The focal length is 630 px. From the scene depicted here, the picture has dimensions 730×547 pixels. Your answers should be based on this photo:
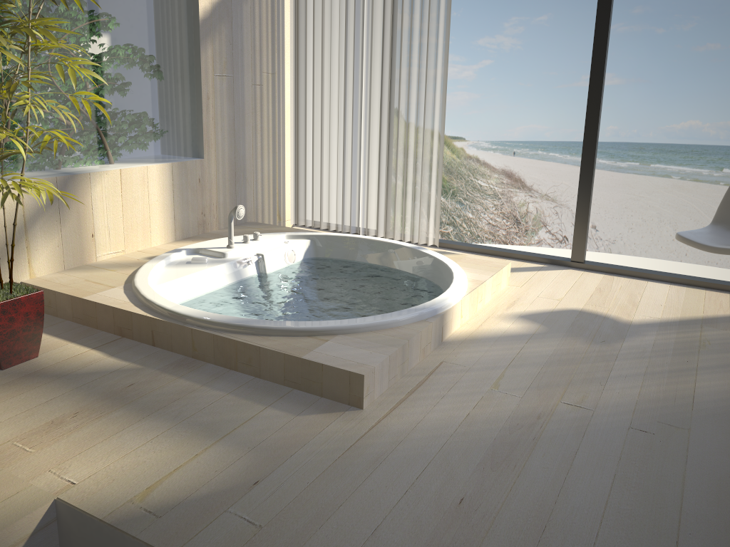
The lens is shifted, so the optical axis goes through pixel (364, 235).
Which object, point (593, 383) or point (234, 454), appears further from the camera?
point (593, 383)

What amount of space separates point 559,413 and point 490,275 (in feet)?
3.80

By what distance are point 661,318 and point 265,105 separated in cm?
277

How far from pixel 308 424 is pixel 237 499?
1.33ft

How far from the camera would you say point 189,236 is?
383cm

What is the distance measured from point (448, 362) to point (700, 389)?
2.99 feet

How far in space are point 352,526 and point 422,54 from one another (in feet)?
9.99

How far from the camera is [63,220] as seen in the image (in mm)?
3066

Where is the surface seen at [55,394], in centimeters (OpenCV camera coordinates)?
(-105, 54, 214)

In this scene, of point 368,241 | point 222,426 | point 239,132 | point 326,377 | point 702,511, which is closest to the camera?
point 702,511

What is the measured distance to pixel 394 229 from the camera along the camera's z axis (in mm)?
4237

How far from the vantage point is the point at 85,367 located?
7.69ft

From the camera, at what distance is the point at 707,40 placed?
1202 cm

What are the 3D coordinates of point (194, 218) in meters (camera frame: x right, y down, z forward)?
(-1.04, -0.11, 3.85)

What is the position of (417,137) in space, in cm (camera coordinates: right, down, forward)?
(34, -63, 404)

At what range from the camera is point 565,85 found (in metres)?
13.1

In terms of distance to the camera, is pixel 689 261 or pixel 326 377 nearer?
pixel 326 377

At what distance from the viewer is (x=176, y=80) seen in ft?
11.9

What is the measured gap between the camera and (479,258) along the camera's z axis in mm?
3503

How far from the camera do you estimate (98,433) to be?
6.26ft

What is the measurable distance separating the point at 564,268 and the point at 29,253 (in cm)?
291

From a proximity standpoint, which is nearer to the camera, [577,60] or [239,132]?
[239,132]

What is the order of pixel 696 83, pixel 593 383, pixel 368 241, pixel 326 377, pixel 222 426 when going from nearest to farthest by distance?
pixel 222 426 → pixel 326 377 → pixel 593 383 → pixel 368 241 → pixel 696 83
